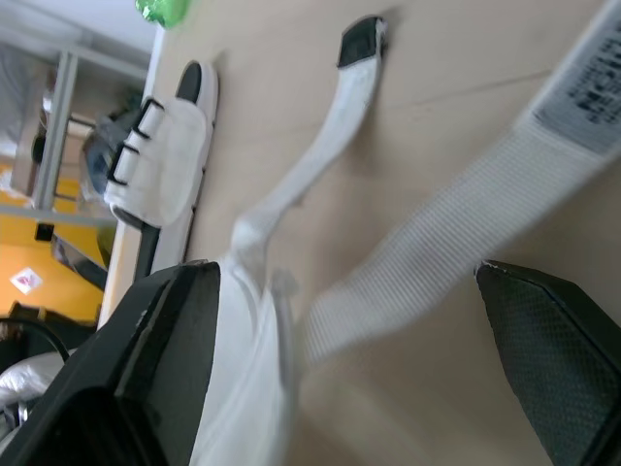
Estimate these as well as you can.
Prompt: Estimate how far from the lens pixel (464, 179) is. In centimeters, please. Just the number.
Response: 9.9

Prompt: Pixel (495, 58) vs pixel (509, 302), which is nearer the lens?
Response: pixel (509, 302)

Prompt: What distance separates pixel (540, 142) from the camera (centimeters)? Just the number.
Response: 8.7

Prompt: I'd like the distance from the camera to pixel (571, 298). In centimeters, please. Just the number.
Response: 6.9

